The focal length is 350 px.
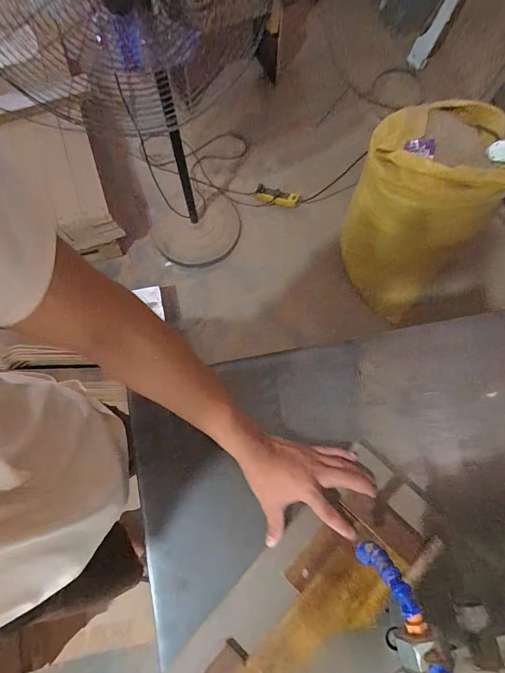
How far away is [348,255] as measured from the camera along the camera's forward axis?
1438 mm

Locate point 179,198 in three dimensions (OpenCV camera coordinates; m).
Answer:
(-0.310, -0.564, 1.540)

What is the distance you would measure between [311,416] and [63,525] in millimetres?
326

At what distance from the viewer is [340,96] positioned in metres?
1.851

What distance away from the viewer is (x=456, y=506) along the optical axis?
0.458 m

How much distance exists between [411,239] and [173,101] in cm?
85.2

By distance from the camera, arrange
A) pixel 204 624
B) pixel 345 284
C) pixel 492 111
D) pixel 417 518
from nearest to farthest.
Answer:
1. pixel 204 624
2. pixel 417 518
3. pixel 492 111
4. pixel 345 284

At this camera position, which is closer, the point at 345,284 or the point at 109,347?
the point at 109,347

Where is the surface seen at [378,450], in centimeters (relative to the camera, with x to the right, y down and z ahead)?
(17.3, 16.0, 47.4)

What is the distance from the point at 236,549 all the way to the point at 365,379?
0.293m

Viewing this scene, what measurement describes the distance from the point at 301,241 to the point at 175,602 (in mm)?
1738

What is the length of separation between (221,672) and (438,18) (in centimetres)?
246.0

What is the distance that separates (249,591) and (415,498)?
0.245 m

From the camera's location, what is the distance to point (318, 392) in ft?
1.647

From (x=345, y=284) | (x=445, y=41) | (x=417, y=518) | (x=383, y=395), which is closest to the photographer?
(x=417, y=518)

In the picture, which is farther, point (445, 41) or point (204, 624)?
point (445, 41)

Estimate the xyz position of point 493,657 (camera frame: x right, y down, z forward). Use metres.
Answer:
(0.171, 0.228, 0.231)

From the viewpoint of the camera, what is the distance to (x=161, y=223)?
155.5cm

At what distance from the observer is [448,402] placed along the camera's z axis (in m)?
0.509

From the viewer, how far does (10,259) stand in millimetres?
195

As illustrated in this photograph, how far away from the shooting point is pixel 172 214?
155.6cm

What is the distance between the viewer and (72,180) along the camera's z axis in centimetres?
146.3

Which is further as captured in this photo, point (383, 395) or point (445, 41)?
point (445, 41)
